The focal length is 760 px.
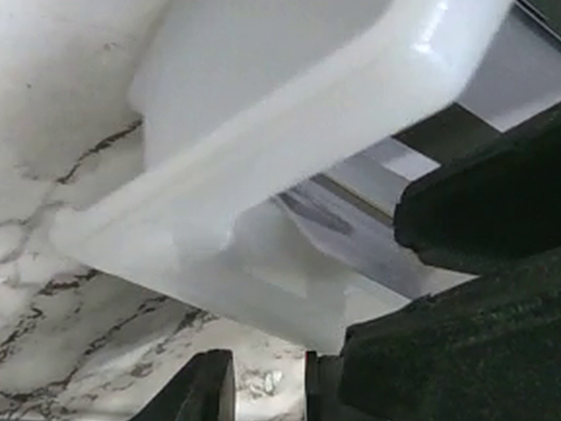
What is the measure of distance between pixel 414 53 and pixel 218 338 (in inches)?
4.05

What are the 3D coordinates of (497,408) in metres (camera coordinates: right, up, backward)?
(0.027, -0.024, -0.091)

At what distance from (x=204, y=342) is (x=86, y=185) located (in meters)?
0.046

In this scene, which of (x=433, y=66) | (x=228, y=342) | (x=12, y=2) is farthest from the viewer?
(x=228, y=342)

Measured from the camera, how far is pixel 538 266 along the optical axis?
86 mm

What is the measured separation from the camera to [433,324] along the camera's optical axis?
9.0 centimetres

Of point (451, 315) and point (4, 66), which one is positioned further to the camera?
point (4, 66)

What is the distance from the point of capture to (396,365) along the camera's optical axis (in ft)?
0.309

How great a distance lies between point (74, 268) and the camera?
0.149m

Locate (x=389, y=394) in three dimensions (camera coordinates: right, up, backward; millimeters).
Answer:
(14, -24, -97)

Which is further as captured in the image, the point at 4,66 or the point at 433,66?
the point at 4,66

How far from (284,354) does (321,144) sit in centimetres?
9.5

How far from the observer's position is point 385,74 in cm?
8.7

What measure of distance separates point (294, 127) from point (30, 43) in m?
0.061

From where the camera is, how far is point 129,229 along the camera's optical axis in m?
0.116

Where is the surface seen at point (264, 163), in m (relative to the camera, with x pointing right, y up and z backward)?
(-0.002, 0.006, -0.102)

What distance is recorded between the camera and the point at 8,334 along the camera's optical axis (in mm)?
146

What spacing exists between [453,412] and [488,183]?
0.042 metres

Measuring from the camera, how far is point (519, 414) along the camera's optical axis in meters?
0.090

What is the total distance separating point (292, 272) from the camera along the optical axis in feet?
0.433

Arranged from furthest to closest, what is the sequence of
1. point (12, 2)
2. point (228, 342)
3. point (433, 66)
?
point (228, 342) → point (12, 2) → point (433, 66)

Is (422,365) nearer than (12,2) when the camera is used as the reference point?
Yes
